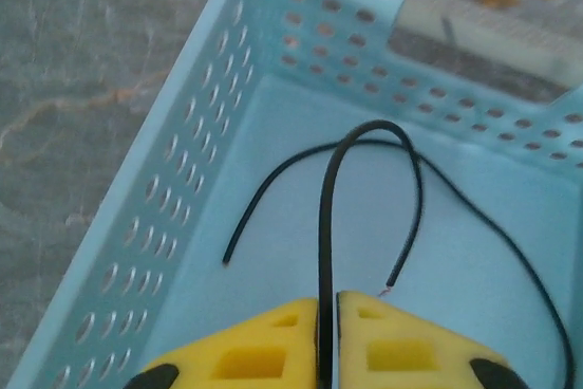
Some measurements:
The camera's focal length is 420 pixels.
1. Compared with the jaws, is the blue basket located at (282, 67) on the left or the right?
Left.
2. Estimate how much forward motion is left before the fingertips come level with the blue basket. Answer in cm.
About 14 cm.
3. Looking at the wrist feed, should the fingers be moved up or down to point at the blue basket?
Up.
